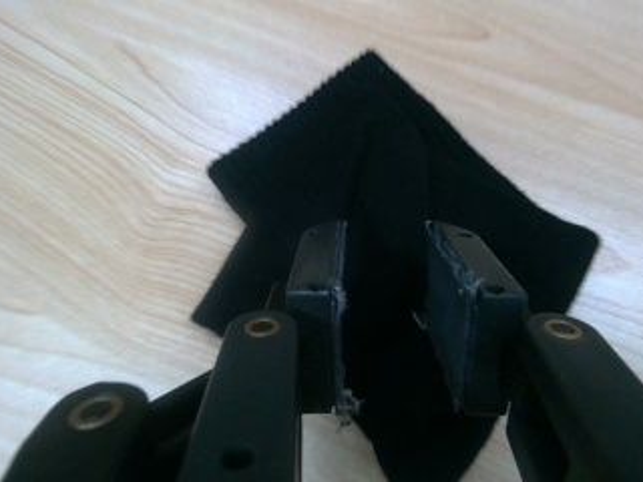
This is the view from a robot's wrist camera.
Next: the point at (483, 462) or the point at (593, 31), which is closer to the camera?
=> the point at (483, 462)
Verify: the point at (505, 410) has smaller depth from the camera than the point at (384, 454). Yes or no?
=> yes
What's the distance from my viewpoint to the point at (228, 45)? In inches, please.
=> about 6.4 inches
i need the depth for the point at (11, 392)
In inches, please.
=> about 5.3 inches
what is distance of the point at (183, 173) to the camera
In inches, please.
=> about 5.9 inches
